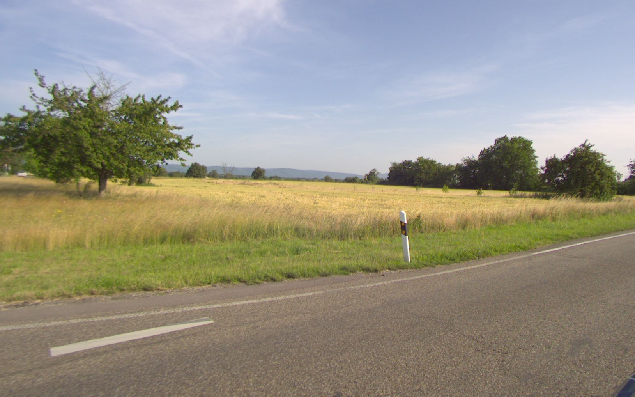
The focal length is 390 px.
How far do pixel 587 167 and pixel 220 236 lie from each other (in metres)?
37.1

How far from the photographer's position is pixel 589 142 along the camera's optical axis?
35.4 m

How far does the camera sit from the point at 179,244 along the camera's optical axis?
10719mm

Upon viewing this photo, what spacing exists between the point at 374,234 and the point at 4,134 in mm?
20452

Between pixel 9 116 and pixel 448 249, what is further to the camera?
pixel 9 116

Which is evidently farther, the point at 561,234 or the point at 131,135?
the point at 131,135

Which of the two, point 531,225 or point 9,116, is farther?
point 9,116

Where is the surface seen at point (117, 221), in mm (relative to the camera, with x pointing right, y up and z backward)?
(-6189, -671, -12190)

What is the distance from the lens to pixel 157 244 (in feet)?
34.5

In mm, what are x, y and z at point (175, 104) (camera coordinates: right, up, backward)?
(-9275, 5944, -25534)

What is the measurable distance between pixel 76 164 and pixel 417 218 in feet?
66.1

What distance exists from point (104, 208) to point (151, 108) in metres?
10.0

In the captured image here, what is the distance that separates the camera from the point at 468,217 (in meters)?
14.4

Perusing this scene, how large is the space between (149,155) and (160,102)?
3.24 meters

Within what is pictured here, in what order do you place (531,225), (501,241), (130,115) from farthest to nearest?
1. (130,115)
2. (531,225)
3. (501,241)

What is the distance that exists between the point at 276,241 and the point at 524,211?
1112 cm

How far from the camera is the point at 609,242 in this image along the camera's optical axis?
34.7 ft

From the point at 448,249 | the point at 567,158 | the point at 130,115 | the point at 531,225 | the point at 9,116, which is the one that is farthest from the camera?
the point at 567,158

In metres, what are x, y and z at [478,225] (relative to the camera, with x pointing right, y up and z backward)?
(6.02, -0.97, -14.29)

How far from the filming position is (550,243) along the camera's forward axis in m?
10.5

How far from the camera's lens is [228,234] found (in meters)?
11.5

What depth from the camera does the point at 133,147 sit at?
25.1m

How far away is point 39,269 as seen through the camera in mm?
7911
